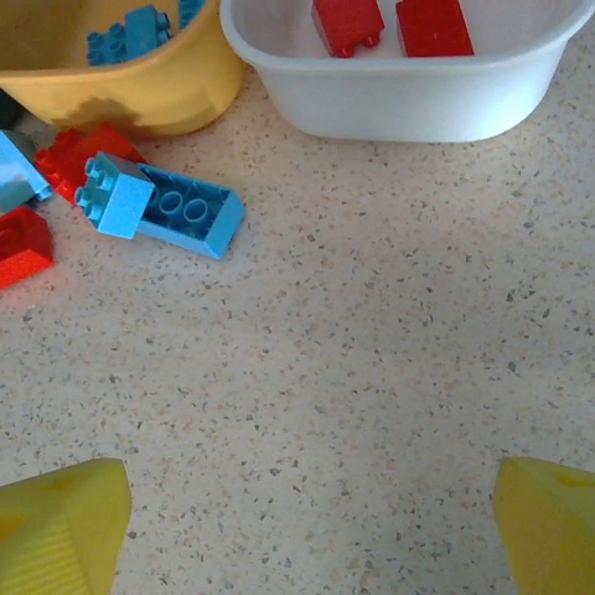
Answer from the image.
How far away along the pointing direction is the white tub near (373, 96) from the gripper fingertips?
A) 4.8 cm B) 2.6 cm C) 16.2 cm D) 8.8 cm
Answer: C
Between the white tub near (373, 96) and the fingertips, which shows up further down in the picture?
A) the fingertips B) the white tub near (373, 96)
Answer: A
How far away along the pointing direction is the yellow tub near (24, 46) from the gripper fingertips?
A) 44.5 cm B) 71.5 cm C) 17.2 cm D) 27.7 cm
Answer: D
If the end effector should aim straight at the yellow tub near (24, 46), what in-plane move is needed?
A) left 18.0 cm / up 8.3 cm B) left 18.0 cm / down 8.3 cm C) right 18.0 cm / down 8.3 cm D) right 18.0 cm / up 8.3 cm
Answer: A
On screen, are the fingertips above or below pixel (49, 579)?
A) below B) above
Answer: B
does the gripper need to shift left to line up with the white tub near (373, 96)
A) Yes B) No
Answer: B
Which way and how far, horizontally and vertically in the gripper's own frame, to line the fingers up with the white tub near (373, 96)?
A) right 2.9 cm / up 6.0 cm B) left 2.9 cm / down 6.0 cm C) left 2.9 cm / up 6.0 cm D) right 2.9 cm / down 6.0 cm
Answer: A
